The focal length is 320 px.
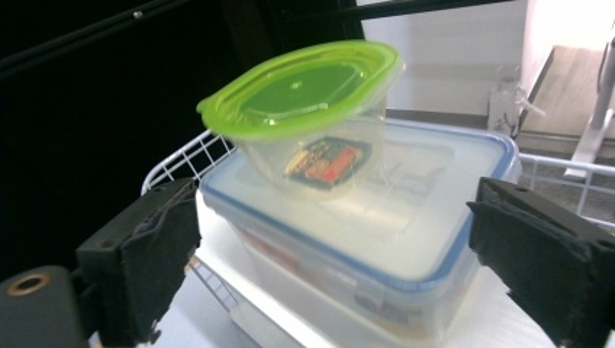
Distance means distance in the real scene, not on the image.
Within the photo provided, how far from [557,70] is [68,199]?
2.394 metres

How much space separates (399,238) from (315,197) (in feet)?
0.188

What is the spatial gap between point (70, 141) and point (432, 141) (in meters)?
1.144

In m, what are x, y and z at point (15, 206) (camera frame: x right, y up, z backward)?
(-0.871, -0.099, -0.935)

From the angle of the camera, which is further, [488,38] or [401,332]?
[488,38]

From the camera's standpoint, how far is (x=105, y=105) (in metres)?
1.026

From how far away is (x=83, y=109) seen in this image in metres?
0.986

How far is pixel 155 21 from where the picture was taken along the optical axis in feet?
3.462

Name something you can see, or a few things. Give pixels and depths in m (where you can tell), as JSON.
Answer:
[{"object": "round clear bowl", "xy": [312, 137]}, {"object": "rectangular blue-rimmed container", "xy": [377, 239], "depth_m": 0.154}]

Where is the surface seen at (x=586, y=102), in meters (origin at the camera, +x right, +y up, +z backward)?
(1.330, 0.340, -1.489)

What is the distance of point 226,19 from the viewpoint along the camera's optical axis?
49.43 inches

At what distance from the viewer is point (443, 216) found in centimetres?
15.3

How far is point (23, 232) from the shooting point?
96.8cm

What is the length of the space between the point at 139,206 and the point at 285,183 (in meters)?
0.136

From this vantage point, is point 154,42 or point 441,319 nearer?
point 441,319

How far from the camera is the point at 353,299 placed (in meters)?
0.177

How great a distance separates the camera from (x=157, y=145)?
47.06 inches

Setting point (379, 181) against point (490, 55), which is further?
point (490, 55)
